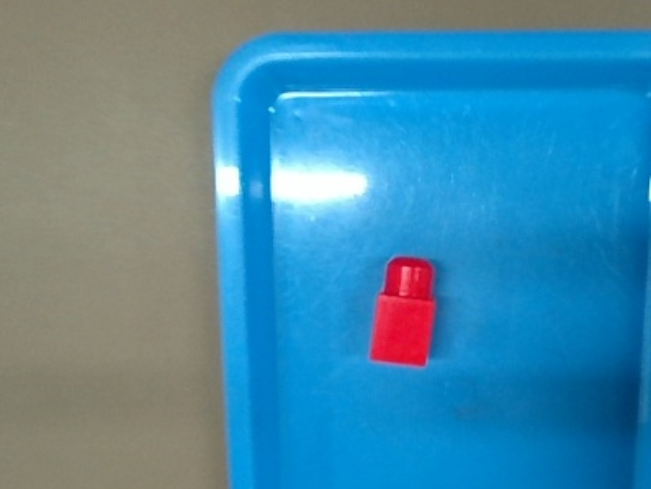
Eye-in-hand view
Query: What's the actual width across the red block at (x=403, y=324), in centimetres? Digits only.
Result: 3.0
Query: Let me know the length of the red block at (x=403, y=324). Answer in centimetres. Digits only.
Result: 5.7
